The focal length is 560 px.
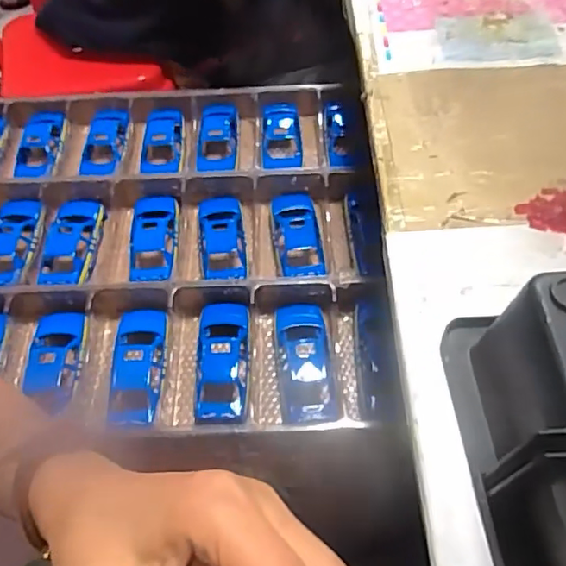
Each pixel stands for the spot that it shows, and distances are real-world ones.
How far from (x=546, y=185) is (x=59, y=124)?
58.5 centimetres

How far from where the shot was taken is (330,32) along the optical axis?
3.164 ft

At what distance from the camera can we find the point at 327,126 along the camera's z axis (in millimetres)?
713

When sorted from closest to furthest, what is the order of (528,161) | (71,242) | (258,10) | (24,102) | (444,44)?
(528,161)
(444,44)
(71,242)
(24,102)
(258,10)

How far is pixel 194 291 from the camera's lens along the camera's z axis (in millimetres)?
556

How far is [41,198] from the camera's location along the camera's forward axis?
0.641 meters

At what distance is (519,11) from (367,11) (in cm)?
14.8

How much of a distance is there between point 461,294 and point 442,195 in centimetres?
8.8

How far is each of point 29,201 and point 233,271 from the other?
27.0 cm

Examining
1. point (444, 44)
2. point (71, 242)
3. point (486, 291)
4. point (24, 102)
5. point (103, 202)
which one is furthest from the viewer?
point (24, 102)

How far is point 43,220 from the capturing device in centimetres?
64.1

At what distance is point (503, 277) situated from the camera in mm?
375

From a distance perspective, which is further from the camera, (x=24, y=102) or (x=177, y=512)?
(x=24, y=102)

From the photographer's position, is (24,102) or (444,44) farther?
(24,102)

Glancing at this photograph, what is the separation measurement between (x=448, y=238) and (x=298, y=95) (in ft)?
1.285

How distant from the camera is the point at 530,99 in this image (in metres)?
0.481

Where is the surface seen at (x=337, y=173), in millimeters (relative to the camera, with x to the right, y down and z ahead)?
(62, -124, 631)

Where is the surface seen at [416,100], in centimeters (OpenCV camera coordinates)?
(11.4, -15.6, 47.7)

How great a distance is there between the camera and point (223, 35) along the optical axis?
3.180ft

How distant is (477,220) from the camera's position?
0.409m

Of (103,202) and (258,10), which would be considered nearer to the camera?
(103,202)

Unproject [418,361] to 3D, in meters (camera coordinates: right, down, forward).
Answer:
(0.084, 0.049, 0.347)

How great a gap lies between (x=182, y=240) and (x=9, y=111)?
329 mm
